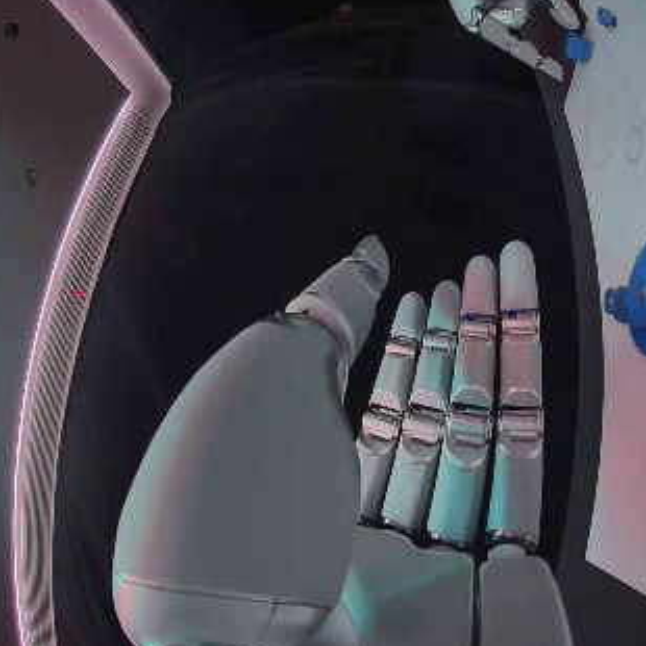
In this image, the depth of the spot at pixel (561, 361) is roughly 431 millimeters.
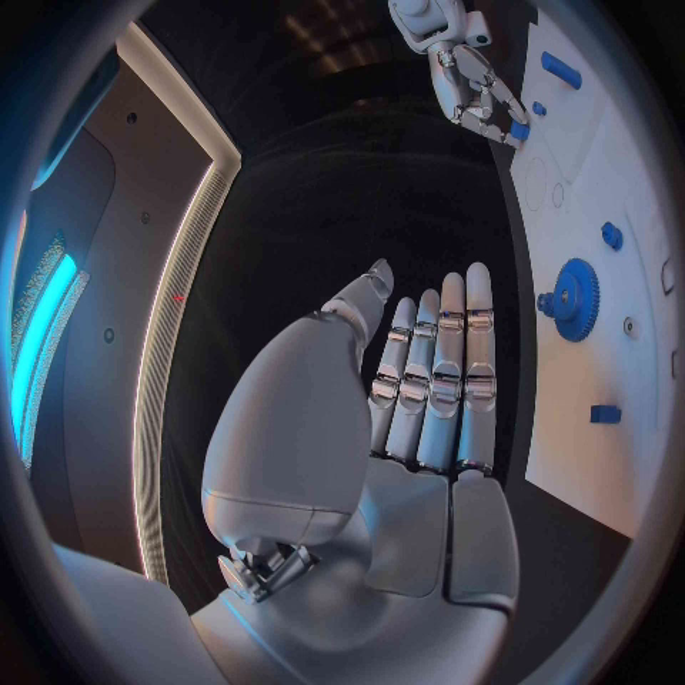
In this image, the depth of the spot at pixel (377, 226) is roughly 527 millimeters.
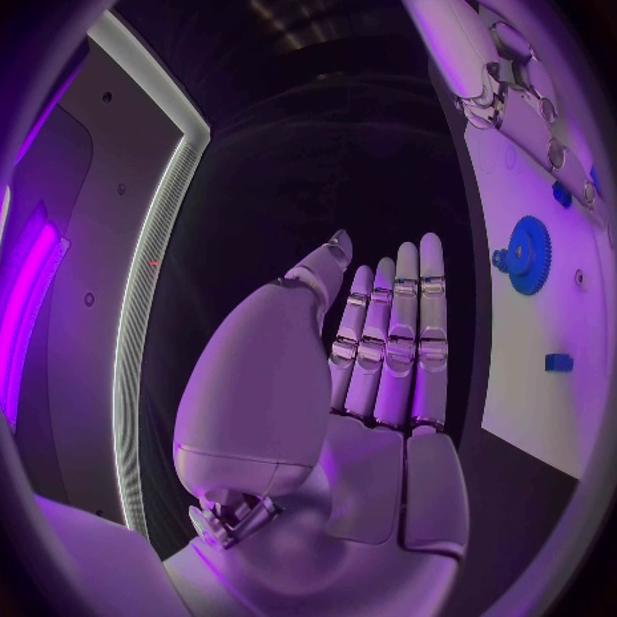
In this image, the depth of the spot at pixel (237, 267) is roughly 613 millimeters.
